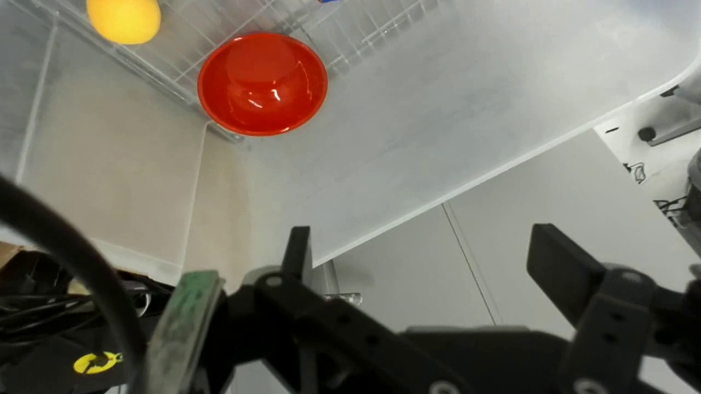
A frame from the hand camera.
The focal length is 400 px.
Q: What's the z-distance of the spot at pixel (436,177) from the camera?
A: 17.3 inches
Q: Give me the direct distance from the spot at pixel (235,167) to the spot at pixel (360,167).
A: 7.9 inches
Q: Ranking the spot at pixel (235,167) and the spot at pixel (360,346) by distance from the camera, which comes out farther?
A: the spot at pixel (235,167)
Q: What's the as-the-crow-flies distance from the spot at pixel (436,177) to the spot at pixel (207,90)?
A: 11.5 inches
